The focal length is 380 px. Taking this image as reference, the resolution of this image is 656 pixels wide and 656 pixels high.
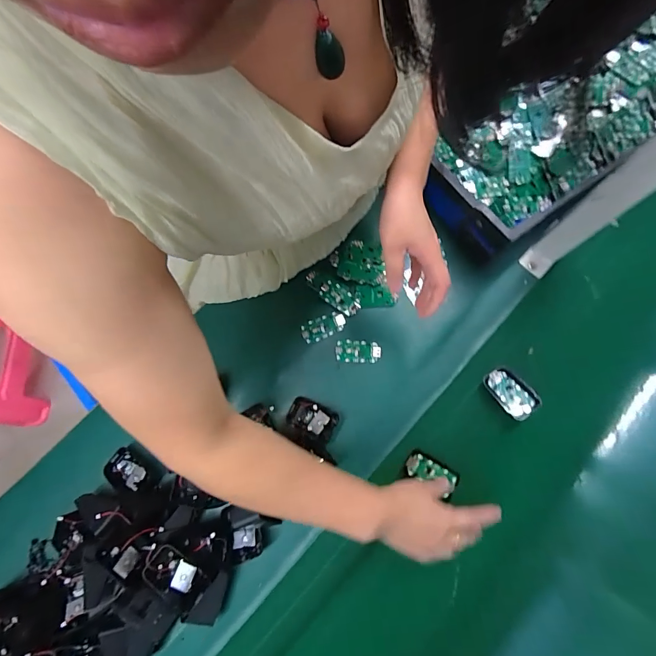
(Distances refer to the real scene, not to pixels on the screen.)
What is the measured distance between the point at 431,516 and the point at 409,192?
1.099 feet

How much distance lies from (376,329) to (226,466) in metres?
0.318

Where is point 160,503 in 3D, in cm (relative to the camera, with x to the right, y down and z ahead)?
(-21.1, 22.0, 47.4)

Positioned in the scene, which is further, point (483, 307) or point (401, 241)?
point (483, 307)

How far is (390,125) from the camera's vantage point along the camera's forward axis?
10.74 inches

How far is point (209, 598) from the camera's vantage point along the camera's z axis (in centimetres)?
45.4

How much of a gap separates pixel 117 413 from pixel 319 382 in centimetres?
31.2

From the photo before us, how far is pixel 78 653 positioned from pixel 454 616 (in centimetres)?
48.0

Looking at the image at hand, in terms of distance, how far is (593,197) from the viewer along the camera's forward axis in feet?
1.581

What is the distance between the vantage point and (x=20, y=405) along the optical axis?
1.176 m

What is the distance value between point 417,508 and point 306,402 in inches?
7.60

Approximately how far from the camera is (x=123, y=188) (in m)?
0.171

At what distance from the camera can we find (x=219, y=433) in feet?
1.060

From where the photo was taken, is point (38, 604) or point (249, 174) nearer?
point (249, 174)

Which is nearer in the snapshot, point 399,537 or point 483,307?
point 399,537

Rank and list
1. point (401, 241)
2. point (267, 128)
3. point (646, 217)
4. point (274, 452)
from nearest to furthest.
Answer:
point (267, 128) → point (274, 452) → point (401, 241) → point (646, 217)

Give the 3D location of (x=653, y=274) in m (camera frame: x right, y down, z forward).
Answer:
(0.606, -0.100, 0.716)

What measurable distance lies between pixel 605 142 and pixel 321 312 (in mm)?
493

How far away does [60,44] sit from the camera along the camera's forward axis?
5.22 inches

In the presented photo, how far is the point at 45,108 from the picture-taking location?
0.474ft

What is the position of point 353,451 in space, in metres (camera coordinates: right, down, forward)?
(0.035, 0.171, 0.527)

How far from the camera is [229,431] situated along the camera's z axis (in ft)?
1.083

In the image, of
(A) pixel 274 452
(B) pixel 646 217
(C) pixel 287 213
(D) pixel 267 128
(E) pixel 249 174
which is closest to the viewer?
(D) pixel 267 128
